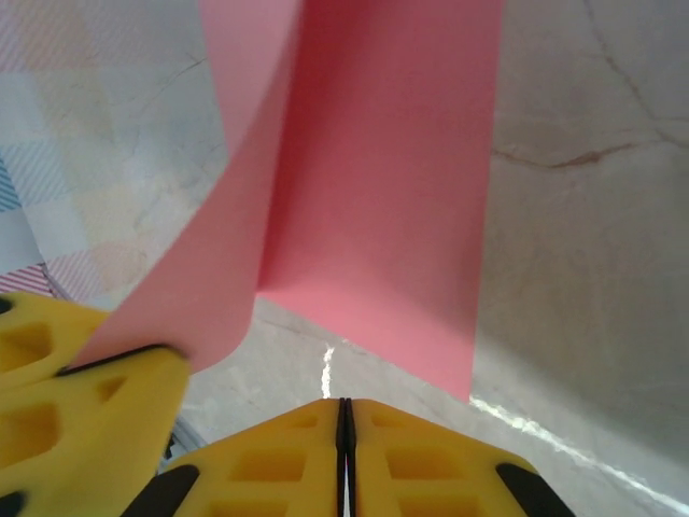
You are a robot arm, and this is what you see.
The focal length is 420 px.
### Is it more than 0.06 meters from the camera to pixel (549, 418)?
yes

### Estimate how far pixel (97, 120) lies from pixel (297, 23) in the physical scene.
The distance from pixel (297, 23) to pixel (97, 120) is 0.178 meters.

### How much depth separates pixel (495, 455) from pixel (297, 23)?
The distance from the camera to pixel (297, 23) exceeds that to pixel (495, 455) by 0.041 meters.

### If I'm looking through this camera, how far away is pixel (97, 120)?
The camera sees pixel (97, 120) at a depth of 0.232 meters.

